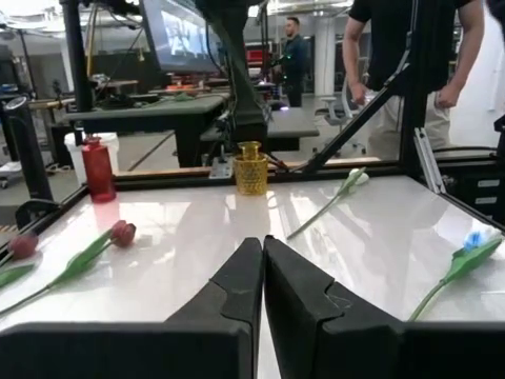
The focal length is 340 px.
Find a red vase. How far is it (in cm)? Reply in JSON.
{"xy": [98, 167], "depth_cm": 68.5}
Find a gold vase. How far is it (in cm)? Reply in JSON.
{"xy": [250, 167], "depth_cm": 58.6}
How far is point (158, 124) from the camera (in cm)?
102.8
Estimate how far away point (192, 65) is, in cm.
117.4
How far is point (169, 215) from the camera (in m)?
0.626
